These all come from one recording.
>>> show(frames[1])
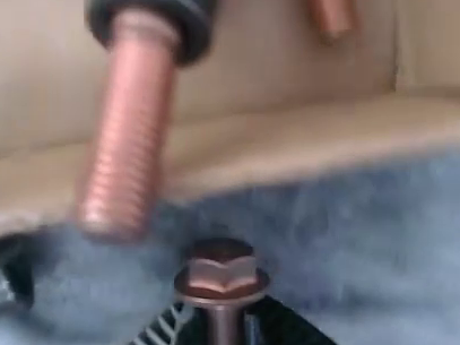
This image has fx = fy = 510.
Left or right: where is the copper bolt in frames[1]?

left

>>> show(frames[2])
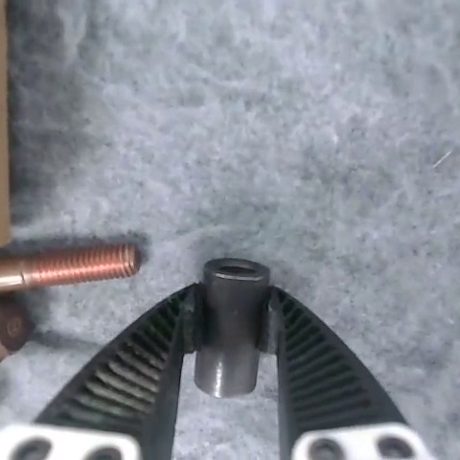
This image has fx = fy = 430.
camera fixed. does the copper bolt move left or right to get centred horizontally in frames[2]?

right

